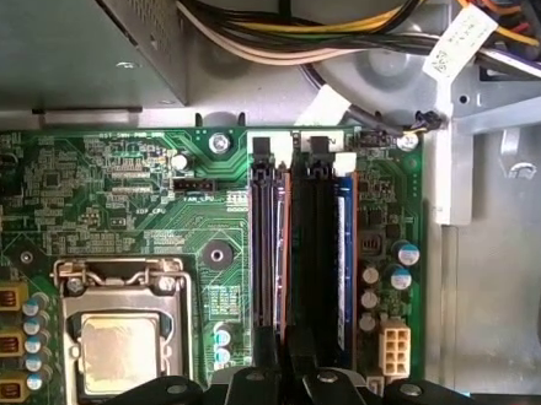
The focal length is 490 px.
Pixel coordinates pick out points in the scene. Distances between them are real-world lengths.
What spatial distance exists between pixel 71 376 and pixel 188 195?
8.4cm

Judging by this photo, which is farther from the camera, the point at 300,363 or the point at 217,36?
the point at 217,36

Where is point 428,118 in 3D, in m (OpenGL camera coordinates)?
(0.060, 0.032, -0.190)

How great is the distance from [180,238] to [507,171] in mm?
140

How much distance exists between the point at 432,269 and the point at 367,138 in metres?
0.06

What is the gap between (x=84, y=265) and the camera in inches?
7.22

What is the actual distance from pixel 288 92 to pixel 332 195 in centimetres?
4.9

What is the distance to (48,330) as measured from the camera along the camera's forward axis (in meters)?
0.18

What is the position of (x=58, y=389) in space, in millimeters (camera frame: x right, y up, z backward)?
(-84, -74, -186)

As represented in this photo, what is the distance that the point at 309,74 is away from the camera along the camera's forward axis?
192 millimetres

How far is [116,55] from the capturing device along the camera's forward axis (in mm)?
109

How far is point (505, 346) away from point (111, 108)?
0.642 ft

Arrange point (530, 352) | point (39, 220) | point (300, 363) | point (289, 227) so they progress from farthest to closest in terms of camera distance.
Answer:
point (530, 352)
point (39, 220)
point (289, 227)
point (300, 363)

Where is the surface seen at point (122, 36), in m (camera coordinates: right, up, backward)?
(-0.029, 0.033, -0.094)

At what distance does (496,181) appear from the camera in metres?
0.21

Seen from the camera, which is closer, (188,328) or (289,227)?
(289,227)

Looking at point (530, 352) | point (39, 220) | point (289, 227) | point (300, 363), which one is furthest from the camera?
point (530, 352)

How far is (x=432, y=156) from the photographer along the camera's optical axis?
7.79 inches

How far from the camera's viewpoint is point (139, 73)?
12.7cm

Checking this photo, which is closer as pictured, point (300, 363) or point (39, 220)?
point (300, 363)

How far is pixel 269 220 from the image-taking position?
16.8cm

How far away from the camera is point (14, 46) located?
98 millimetres

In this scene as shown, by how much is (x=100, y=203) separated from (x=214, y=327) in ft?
0.22
